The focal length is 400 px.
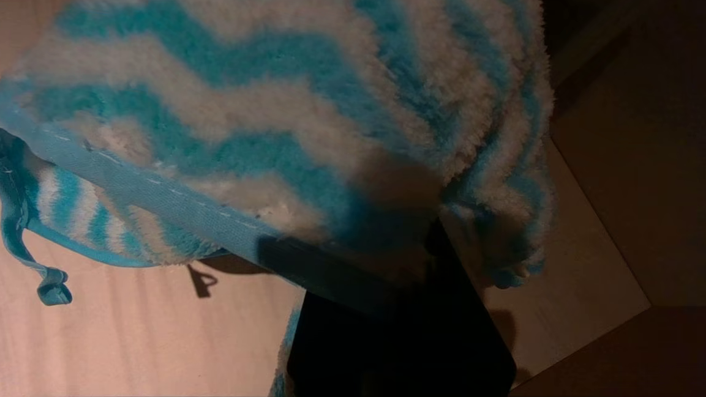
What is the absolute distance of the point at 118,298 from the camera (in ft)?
0.896

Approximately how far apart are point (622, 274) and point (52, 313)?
0.425m

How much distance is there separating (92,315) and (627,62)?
1.270 ft

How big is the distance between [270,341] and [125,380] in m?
0.097

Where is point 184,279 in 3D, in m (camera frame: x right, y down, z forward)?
(-0.121, 0.058, 0.282)

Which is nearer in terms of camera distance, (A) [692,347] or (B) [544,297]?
(A) [692,347]

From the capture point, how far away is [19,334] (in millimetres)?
260

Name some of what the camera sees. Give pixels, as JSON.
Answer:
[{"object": "cloth", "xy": [295, 93]}]

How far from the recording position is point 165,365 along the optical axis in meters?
0.266

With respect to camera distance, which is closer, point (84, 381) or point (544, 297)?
point (84, 381)

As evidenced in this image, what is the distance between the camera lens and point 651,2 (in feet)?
0.703

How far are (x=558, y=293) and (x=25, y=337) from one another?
1.262ft

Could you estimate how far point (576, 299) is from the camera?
1.021 ft

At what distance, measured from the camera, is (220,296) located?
282mm

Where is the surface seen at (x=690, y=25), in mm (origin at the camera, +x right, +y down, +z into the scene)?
(177, -91, 207)

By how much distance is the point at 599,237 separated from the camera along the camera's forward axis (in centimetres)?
32.3

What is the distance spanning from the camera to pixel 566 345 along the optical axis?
0.988ft
